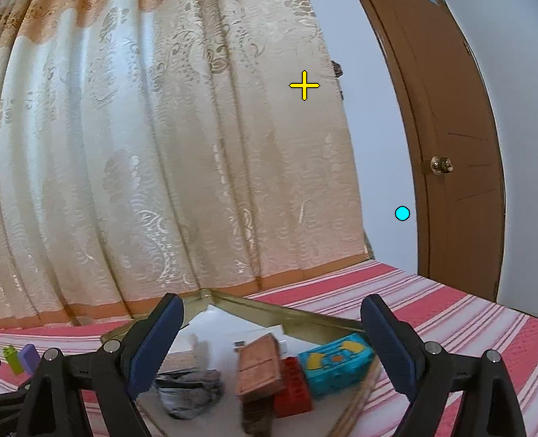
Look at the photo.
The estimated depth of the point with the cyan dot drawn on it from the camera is 62 cm.
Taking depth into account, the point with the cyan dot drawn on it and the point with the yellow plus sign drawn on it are 45 cm apart.
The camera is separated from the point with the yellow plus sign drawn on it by 41 cm.
